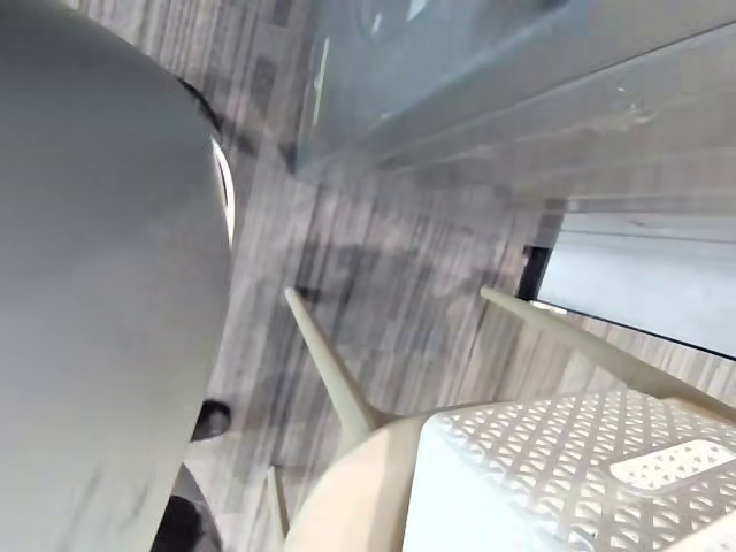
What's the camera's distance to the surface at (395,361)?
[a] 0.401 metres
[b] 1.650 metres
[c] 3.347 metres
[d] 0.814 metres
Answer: d
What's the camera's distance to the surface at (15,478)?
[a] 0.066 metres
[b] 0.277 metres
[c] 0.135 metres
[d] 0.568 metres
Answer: a
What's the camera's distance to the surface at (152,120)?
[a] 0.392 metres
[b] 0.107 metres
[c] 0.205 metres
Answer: b
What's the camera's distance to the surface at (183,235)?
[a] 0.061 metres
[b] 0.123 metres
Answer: b
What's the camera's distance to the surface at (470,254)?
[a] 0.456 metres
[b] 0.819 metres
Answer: b
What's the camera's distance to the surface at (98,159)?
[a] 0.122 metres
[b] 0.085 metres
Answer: b
